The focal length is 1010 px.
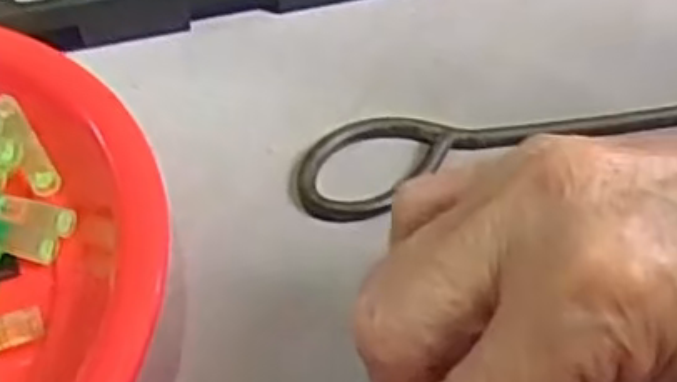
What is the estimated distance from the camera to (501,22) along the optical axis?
0.413 metres

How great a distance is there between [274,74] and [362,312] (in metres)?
0.197

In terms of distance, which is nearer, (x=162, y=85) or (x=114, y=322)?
(x=114, y=322)

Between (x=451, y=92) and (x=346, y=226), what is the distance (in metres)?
0.074

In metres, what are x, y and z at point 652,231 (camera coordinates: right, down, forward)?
(0.059, 0.008, 0.188)

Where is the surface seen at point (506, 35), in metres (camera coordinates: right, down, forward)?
(0.068, -0.063, 0.406)

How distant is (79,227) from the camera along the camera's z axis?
33.5cm

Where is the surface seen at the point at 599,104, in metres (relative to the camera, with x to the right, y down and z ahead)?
(0.095, -0.031, 0.364)

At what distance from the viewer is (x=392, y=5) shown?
416mm

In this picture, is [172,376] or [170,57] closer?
[172,376]

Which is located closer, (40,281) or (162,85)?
(40,281)

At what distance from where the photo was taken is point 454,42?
40.1 cm

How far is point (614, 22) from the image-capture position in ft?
1.344

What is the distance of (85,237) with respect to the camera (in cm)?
33.5

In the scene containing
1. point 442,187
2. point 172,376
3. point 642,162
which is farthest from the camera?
point 172,376

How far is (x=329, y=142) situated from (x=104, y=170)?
3.01 inches

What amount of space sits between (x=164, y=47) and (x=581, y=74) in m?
0.164

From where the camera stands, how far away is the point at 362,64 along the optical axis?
1.276ft

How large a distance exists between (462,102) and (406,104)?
22 millimetres

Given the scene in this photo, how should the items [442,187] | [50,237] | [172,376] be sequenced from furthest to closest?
[50,237]
[172,376]
[442,187]

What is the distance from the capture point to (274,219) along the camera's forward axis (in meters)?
0.343

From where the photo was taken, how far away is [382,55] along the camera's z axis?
1.283 feet

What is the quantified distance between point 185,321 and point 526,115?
141mm
